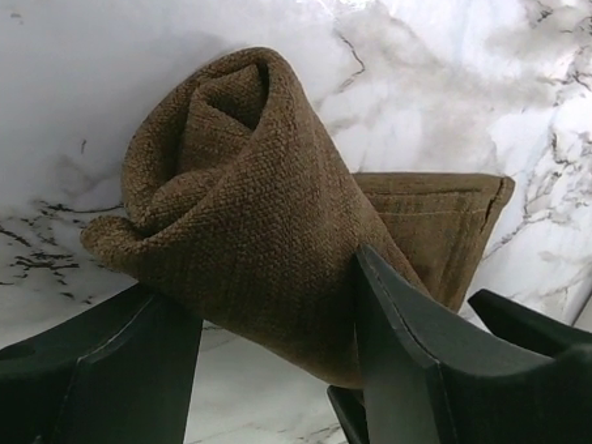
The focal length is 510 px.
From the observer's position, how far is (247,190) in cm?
11.6

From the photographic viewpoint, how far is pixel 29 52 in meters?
0.107

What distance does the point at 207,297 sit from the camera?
121 millimetres

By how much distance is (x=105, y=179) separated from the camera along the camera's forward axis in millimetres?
129

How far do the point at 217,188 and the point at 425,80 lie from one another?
0.090m

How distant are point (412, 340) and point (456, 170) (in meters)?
0.132

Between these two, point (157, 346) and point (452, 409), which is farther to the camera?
point (157, 346)

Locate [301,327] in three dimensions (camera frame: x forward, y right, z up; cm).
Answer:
(13.7, 0.1, -2.8)

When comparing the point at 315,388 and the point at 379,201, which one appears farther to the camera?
the point at 315,388

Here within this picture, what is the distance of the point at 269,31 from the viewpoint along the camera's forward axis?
13.2cm

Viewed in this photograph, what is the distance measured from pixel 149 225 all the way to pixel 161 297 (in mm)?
19

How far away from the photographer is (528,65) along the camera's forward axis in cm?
19.2

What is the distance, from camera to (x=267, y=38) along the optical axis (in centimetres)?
13.3

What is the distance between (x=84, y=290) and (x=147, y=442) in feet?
0.198

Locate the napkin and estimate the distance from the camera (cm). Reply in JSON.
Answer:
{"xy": [251, 201], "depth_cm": 11.7}

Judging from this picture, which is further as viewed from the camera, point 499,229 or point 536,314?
point 499,229

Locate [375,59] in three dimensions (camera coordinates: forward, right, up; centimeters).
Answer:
(15.4, 2.4, 5.0)

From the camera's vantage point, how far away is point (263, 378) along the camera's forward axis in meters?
0.199
